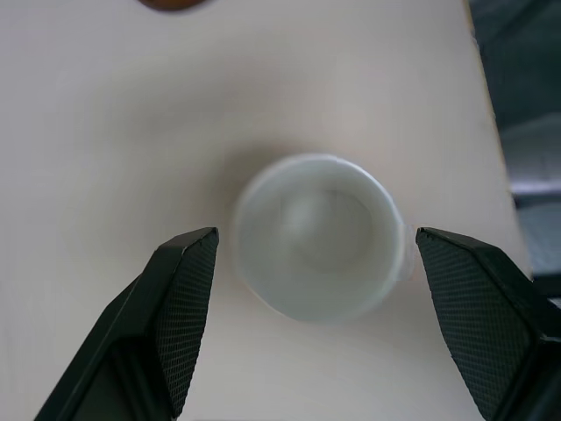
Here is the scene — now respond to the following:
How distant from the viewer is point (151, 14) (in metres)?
0.264

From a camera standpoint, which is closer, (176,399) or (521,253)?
(176,399)

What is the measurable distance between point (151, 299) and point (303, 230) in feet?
0.561

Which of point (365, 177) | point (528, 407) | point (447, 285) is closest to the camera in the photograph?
point (528, 407)

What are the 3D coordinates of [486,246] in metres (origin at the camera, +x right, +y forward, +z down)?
(0.047, 0.078, 0.008)

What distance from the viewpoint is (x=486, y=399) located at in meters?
0.071

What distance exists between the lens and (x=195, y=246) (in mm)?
84

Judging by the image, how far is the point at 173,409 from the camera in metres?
0.069

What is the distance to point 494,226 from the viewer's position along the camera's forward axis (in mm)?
213

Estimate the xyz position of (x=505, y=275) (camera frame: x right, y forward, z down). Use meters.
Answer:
(0.045, 0.069, 0.013)

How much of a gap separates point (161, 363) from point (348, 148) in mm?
196

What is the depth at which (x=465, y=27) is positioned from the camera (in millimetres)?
216

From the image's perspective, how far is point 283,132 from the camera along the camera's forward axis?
243 millimetres

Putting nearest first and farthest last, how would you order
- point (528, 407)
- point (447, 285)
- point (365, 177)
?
point (528, 407) < point (447, 285) < point (365, 177)

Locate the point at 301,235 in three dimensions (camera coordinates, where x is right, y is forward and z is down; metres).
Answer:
(0.014, 0.230, 0.016)

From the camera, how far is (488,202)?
0.703ft

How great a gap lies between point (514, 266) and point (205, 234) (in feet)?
0.239

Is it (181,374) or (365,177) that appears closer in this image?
(181,374)

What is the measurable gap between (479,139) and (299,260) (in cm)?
13.7

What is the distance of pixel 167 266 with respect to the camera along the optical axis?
0.072 metres

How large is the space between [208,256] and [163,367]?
37mm

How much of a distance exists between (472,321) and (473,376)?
1.2 cm

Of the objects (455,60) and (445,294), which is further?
(455,60)
